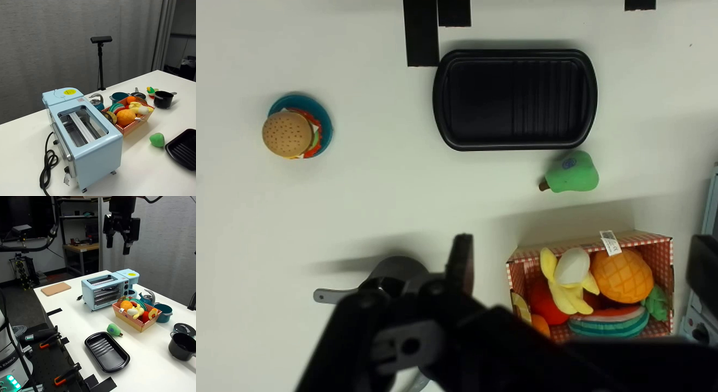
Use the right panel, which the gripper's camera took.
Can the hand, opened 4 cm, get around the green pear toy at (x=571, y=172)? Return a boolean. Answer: False
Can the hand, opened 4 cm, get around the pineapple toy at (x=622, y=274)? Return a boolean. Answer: False
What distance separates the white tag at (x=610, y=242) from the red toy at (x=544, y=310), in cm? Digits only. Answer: 16.3
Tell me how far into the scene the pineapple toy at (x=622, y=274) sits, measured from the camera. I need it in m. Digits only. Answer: 0.616
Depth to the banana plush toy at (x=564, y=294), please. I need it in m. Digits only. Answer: 0.614
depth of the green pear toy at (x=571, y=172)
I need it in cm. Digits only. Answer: 63.6
